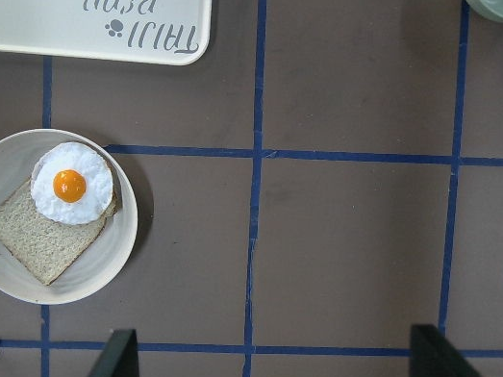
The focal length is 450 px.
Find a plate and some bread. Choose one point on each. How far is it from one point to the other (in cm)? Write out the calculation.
Plate: pixel (3, 167), depth ≈ 50.7 cm
Bread: pixel (46, 246), depth ≈ 51.1 cm
Gap in the image plane ≈ 10.2 cm
Depth gap = 51.1 − 50.7 = 0.4 cm
Total distance = √(gap in the image plane² + depth gap²) = √(10.2² + 0.4²) = 10.2 cm
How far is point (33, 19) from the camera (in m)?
0.506
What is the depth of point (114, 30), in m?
0.510
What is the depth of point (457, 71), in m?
0.524
